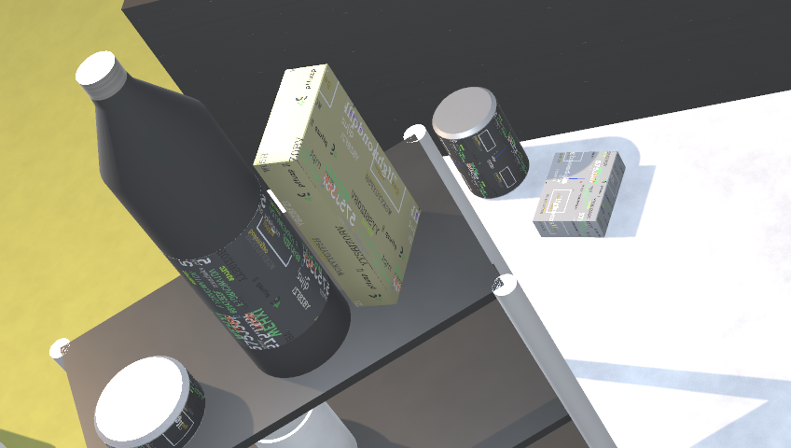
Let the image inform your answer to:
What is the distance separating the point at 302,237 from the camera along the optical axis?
1.392 meters

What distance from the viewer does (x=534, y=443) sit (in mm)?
1603

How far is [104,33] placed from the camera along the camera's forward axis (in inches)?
159.43

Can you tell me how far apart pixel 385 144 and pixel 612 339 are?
19.82 inches

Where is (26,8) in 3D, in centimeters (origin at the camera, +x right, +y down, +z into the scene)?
(-94.1, -54.9, 426.3)

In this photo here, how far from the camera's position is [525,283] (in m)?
1.746

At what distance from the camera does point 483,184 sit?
1820 millimetres

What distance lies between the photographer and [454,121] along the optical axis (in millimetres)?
1780

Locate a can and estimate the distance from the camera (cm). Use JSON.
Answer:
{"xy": [480, 142], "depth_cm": 177.3}

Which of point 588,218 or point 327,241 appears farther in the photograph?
point 588,218

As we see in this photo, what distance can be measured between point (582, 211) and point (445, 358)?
32.5cm

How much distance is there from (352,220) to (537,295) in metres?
0.522

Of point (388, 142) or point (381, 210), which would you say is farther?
point (388, 142)

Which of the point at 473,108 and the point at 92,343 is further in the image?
the point at 473,108

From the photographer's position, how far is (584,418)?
1.382 m

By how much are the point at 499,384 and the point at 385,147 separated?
2.188 ft

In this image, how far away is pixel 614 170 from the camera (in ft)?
5.780

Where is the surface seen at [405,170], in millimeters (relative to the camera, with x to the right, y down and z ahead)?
(8, -45, 1392)
